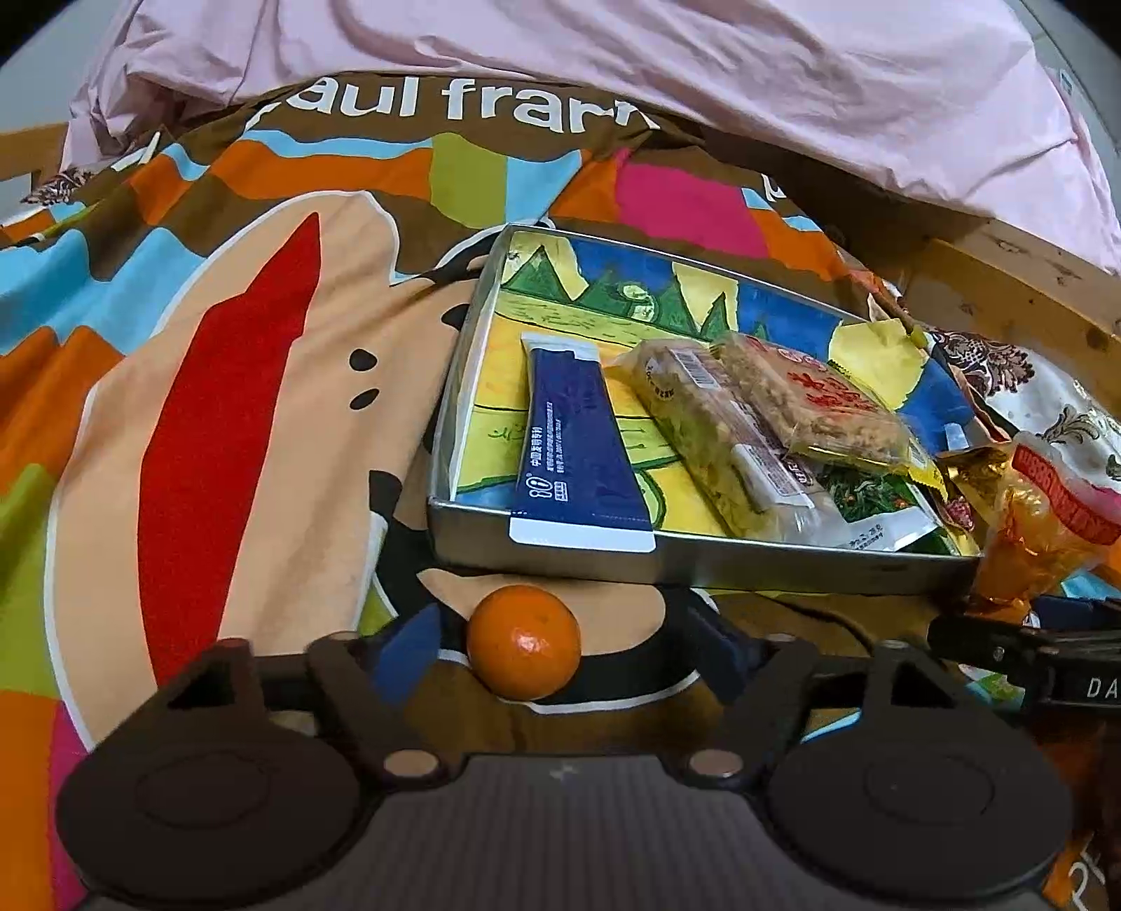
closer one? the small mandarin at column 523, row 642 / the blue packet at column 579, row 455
small mandarin
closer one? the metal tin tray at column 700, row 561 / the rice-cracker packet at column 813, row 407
metal tin tray
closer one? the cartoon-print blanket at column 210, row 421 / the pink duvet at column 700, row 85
cartoon-print blanket
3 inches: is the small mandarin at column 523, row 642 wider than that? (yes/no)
No.
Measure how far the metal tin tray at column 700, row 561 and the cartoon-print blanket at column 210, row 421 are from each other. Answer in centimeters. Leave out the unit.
18.6
